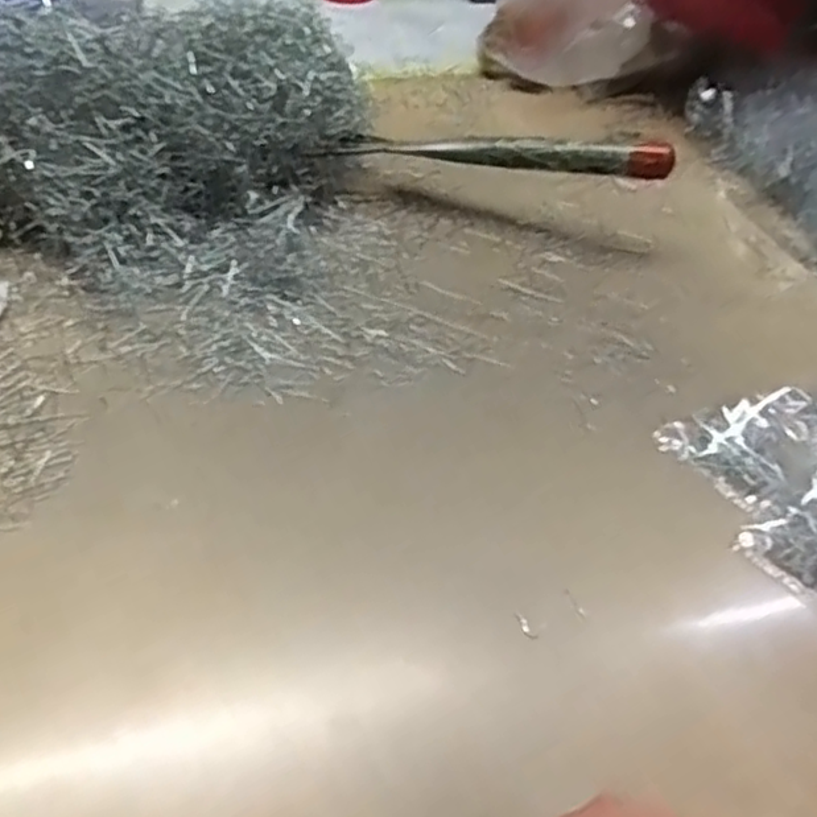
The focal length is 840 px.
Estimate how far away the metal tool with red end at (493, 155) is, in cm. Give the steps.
Edge pixels: (322, 150), (676, 161)
Real size ≈ 27.0 cm
Size in the image = sqrt((676 - 322)^2 + (161 - 150)^2) = 354 px
Distance from the camera = focal length * real size / size in the image = 840 * 27.0 / 354 = 64.1 cm
